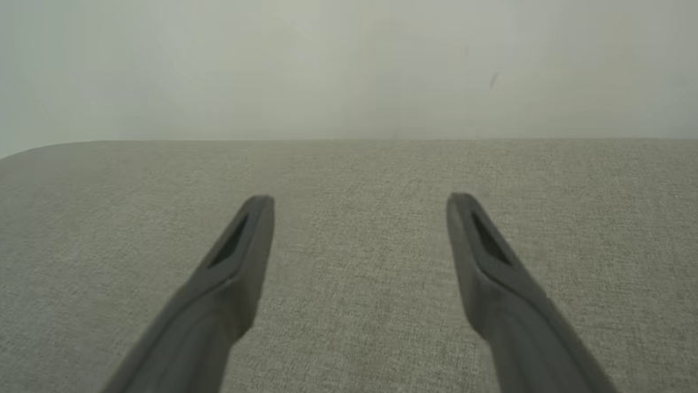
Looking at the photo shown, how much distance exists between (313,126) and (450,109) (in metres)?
0.18

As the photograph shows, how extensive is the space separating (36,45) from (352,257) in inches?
27.25

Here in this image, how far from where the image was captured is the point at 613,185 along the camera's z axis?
9.93 inches

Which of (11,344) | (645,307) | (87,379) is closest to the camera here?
(645,307)

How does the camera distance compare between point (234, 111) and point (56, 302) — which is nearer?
point (56, 302)

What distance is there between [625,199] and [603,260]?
59 millimetres

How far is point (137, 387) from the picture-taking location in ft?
0.21

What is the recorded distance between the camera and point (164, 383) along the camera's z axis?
66mm

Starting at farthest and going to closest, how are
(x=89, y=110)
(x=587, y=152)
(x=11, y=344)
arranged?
(x=89, y=110), (x=587, y=152), (x=11, y=344)

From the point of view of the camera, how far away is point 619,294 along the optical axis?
18.4 centimetres

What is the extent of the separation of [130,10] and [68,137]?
11.54 inches

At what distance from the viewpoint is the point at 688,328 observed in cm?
16.5

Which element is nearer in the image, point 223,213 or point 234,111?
point 223,213

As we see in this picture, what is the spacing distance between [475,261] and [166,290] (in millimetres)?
198

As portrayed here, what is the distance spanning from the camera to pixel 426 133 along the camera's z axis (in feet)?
1.70

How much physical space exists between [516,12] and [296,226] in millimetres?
316

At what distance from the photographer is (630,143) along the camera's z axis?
0.30 m

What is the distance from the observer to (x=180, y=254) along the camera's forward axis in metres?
0.27

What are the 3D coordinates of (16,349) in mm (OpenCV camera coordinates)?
(-164, 76, 226)

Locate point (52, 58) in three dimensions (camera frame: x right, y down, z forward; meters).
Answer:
(-0.449, -0.210, 0.664)

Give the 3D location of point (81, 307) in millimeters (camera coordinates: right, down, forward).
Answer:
(-141, 58, 242)

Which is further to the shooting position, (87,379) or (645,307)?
(87,379)

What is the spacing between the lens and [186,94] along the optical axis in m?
0.61
